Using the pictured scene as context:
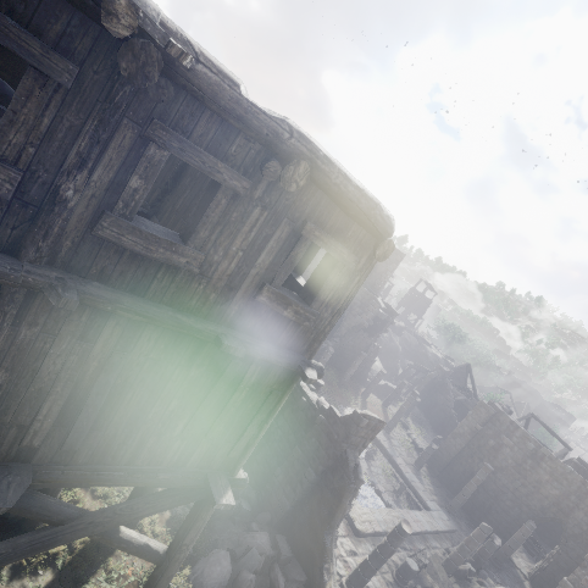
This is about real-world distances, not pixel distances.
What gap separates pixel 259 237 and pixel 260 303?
109 cm

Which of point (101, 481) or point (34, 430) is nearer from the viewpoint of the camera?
point (34, 430)

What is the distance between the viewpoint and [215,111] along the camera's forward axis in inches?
178

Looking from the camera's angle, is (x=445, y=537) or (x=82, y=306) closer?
(x=82, y=306)

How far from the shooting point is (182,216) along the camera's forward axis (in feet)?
25.8

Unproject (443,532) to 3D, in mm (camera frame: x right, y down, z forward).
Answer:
(8357, 13323, 21517)

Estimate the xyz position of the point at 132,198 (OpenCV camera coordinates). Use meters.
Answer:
(-1.83, -1.09, 4.48)

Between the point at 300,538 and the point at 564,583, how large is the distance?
14915mm

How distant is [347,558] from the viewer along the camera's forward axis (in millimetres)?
15254

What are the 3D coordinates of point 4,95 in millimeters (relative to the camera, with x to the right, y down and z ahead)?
(-7613, -5213, 10455)

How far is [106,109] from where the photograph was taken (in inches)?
158

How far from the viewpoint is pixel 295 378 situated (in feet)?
23.7

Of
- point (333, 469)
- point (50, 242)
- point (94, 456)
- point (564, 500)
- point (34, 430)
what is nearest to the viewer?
point (50, 242)

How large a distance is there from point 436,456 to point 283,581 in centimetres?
2173

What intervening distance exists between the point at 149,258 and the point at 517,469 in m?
29.2

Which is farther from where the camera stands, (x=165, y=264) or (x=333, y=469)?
(x=333, y=469)

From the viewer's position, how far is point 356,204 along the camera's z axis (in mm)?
5968

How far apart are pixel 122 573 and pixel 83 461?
524cm

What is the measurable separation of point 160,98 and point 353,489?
471 inches

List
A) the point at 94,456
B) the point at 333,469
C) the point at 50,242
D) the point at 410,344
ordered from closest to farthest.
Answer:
the point at 50,242, the point at 94,456, the point at 333,469, the point at 410,344

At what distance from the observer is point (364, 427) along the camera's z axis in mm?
12367

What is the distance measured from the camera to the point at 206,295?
5.54m

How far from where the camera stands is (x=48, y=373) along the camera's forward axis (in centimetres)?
488
